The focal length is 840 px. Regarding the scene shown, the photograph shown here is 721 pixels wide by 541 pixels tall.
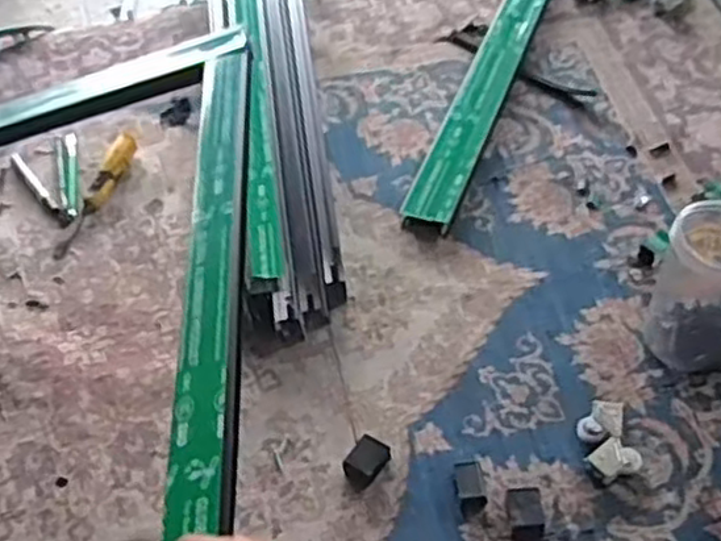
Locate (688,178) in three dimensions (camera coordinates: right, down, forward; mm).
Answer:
(439, -120, 1148)

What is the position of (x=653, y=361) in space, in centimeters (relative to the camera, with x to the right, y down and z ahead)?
(33.0, 10.3, 94.2)

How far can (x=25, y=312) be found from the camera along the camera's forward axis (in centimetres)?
105.1

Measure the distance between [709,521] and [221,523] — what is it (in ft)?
1.725

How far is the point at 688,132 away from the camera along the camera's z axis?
1.224 meters

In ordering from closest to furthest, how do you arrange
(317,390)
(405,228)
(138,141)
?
1. (317,390)
2. (405,228)
3. (138,141)

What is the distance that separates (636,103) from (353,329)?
1.929 feet

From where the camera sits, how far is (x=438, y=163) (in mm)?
1171

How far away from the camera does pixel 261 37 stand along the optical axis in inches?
52.85

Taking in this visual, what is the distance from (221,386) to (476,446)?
1.221ft

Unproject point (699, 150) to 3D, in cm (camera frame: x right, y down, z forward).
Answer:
(46.9, -16.3, 119.5)

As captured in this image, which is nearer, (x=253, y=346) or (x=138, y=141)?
(x=253, y=346)

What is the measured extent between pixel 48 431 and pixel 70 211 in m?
0.361

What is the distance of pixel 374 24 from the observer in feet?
4.805

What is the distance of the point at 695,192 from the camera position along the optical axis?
3.715 feet

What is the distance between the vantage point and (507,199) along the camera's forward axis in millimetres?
1147

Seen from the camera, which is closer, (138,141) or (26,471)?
(26,471)

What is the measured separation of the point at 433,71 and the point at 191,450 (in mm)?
920

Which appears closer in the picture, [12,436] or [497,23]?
[12,436]

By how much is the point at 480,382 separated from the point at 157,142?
63.1cm

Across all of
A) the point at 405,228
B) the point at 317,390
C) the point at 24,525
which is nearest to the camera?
the point at 24,525

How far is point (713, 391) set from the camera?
0.913 meters

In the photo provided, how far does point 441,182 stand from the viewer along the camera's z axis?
1141 millimetres
